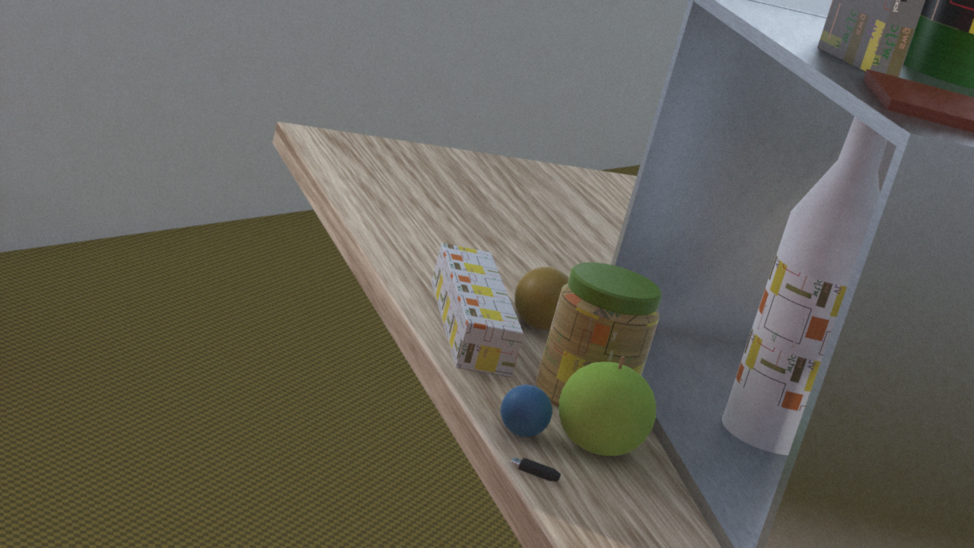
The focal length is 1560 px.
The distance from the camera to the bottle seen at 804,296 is 4 feet.
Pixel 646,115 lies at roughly 20 feet from the camera.
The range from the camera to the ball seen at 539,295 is 5 feet.
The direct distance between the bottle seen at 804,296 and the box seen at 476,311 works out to 1 foot.
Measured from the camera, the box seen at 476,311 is 4 feet away.
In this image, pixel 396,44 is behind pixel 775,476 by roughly 11 feet.
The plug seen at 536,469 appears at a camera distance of 4 feet.
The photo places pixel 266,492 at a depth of 10 feet.
